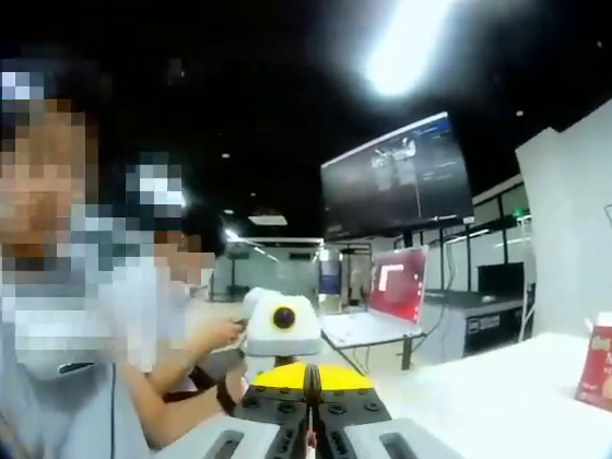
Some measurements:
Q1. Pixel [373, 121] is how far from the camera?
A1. ~2173 mm

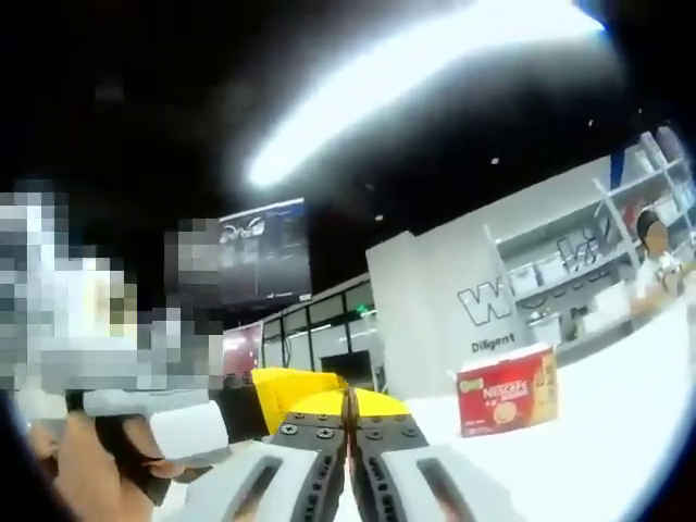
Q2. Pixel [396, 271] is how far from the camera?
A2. ~2920 mm

